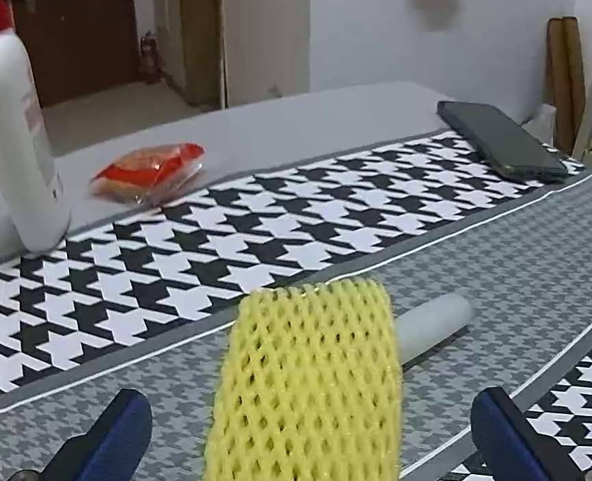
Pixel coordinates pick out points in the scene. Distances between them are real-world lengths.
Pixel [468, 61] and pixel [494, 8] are 0.9 feet apart.
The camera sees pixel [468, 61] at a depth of 5.0 feet.
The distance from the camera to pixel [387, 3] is 4.0 feet.
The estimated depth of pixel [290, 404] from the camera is 0.5 feet.
